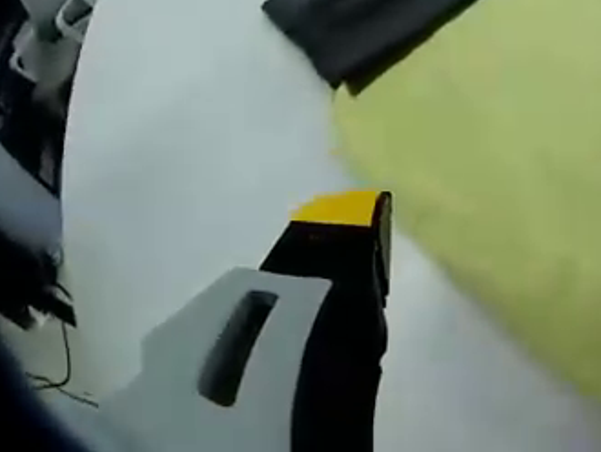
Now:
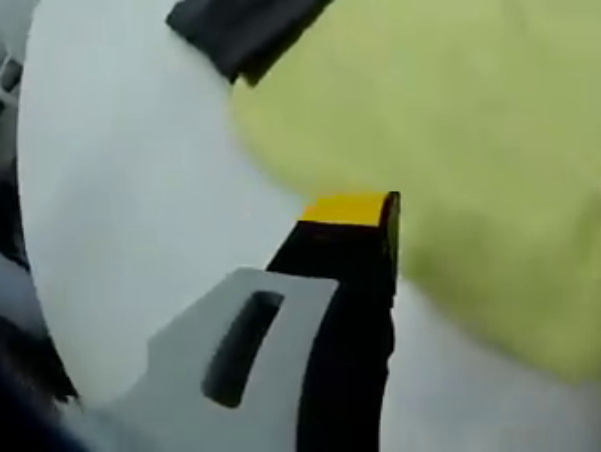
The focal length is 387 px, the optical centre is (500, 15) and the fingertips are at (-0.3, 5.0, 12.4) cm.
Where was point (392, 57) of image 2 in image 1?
[505, 92]
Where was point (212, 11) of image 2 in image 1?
[315, 9]
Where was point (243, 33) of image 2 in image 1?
[348, 39]
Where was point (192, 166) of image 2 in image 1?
[275, 162]
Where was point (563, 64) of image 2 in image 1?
out of view
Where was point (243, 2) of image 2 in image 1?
[350, 7]
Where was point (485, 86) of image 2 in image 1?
[591, 134]
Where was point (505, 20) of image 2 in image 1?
out of view
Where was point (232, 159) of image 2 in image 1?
[323, 165]
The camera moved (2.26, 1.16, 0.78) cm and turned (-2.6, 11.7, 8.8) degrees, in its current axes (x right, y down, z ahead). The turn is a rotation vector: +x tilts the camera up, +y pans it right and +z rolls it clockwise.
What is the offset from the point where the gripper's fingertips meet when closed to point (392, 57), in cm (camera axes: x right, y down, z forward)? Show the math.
In image 1: (505, 92)
Lens distortion: too large to triangulate
Depth ≈ 19.8 cm
Right of the camera ≈ -5.7 cm
Down from the camera ≈ 2.2 cm
Offset = (right, down, depth) - fingertips = (-5.7, 2.2, 19.8) - (-0.3, 5.0, 12.4) = (-5.4, -2.8, 7.4) cm
If I closed now, would that point be between the fingertips? no
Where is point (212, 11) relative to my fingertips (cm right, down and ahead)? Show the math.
In image 1: (315, 9)
Lens distortion: too large to triangulate
Depth ≈ 23.3 cm
Right of the camera ≈ -21.8 cm
Down from the camera ≈ -0.2 cm
Offset = (right, down, depth) - fingertips = (-21.8, -0.2, 23.3) - (-0.3, 5.0, 12.4) = (-21.5, -5.2, 10.9) cm
If I closed now, would that point be between the fingertips? no
